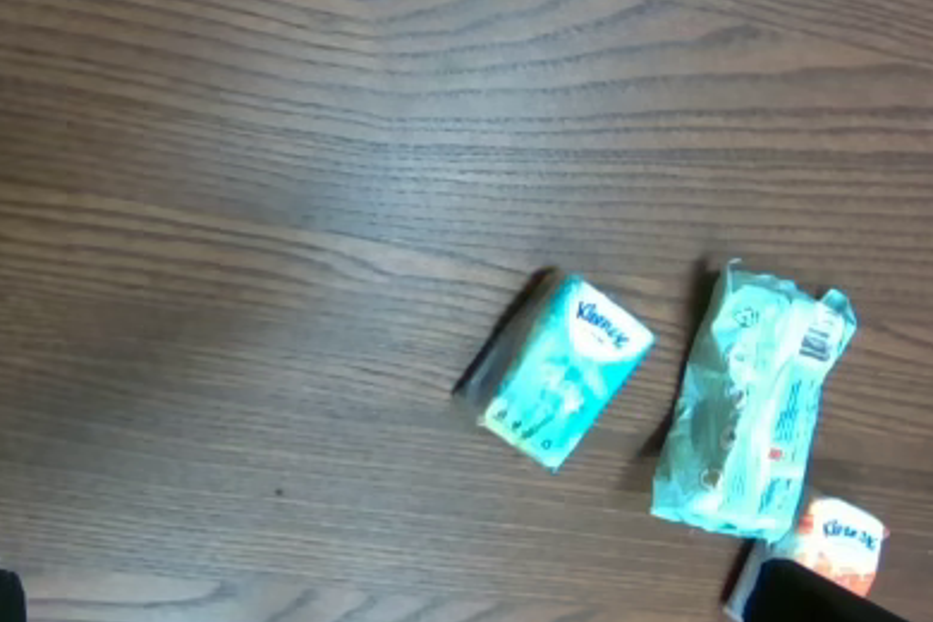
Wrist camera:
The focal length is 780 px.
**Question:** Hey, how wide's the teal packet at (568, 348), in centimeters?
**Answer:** 5.6

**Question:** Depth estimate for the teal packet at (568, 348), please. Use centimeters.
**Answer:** 32.4

